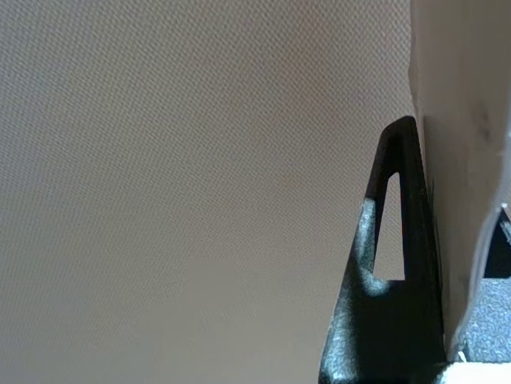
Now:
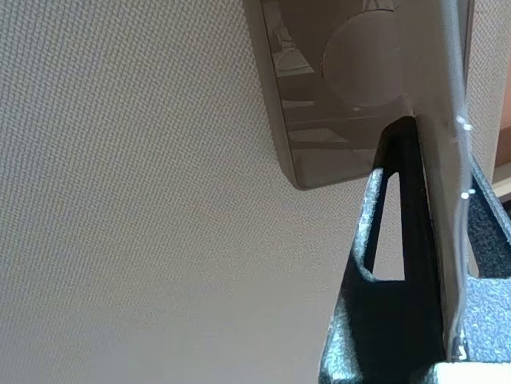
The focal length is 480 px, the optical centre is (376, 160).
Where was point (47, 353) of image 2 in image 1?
[313, 316]
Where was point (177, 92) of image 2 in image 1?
out of view
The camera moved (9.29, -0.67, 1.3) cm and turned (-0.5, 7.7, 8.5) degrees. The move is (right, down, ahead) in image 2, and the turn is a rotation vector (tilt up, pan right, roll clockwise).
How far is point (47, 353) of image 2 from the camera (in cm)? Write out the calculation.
Same point in image 1: (313, 316)
Lens distortion: small
Corrected for the turn = (313, 316) rotated by (0.5, -7.7, -8.5) degrees = (271, 328)
Shift in x = 271 − 47 = 224 px
Pixels from centre = 271 − 376 = -105 px
Depth = (focal length × move right − pixels from centre × move ahead) / shift = (480 × 9.29 − (-105) × 1.3) / 224 = (4459.2 − (-136.5)) / 224 = 4595.7 / 224 = 20.5 cm
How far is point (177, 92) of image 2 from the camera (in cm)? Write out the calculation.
Same point in image 1: out of view, so can't triangulate
Depth ≈ 15.4 cm
